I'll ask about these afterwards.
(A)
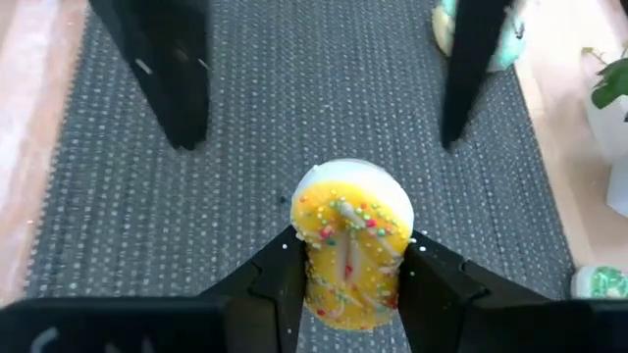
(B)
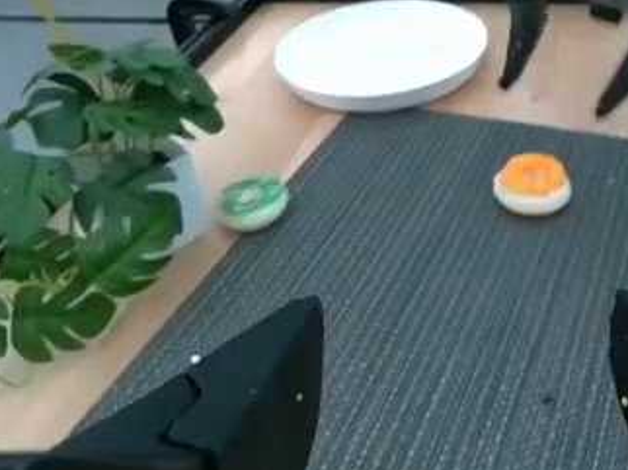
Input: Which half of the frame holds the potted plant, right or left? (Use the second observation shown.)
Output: left
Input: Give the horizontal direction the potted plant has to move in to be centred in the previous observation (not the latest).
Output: left
